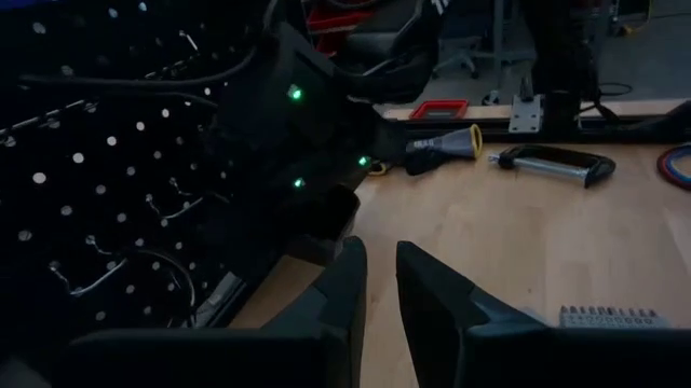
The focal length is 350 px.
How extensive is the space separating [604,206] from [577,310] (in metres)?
0.19

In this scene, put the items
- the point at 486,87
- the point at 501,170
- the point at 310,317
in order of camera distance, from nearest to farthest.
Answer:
the point at 310,317, the point at 501,170, the point at 486,87

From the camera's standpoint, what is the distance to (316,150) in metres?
0.25

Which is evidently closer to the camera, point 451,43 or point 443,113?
point 443,113

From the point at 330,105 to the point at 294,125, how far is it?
0.03m

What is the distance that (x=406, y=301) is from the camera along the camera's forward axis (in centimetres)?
9.3

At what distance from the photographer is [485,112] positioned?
77.4 centimetres

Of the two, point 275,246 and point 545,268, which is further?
point 545,268

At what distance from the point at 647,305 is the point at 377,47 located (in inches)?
14.28

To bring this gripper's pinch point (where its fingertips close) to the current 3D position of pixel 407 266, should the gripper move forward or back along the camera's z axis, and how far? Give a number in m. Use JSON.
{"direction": "back", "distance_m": 0.020}

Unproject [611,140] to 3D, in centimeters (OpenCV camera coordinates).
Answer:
(44.2, -9.5, 58.0)

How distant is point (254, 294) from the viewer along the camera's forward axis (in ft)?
1.55

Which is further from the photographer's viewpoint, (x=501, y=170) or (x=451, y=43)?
(x=451, y=43)

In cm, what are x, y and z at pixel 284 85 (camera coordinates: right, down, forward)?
(-3.9, -6.9, 21.5)

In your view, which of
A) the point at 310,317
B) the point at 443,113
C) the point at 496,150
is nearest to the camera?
the point at 310,317

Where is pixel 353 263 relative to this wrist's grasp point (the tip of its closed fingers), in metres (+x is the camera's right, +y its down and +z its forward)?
(-0.009, -0.003, -0.023)

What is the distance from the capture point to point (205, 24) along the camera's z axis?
1.315 feet

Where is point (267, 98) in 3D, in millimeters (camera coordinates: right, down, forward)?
(-50, -61, 216)

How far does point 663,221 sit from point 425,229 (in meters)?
0.29

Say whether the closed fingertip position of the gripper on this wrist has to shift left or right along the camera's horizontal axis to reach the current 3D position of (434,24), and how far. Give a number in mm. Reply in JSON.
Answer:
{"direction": "right", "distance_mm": 63}

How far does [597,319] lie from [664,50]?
353.1 centimetres

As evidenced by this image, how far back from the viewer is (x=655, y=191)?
47.2cm

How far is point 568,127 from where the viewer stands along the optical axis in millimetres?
604

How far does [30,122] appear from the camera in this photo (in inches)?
10.49

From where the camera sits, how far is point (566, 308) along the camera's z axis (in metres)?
0.36

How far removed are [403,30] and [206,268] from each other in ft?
1.12

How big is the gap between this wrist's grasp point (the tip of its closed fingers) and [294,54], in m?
0.17
